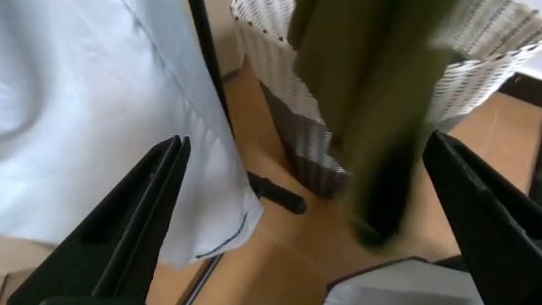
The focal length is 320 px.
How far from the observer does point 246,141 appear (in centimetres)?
93.7

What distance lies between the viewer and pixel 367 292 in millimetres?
458

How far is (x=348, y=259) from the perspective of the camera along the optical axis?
29.20 inches

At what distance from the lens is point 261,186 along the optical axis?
84.0 centimetres

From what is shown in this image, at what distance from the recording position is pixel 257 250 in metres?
0.767

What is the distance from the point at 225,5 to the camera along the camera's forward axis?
81.8cm

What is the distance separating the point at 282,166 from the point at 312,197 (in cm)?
12.0

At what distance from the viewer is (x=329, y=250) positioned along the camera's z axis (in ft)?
2.482

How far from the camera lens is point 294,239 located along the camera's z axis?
0.778m

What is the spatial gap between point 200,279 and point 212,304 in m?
0.062

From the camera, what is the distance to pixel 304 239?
30.60 inches

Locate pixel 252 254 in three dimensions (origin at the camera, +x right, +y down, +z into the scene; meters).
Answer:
(-0.044, 0.242, 0.763)

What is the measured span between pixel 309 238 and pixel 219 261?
0.719 ft

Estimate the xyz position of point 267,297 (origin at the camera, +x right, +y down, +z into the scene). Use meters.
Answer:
(-0.008, 0.319, 0.703)

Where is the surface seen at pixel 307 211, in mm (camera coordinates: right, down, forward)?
(92, 149, 820)
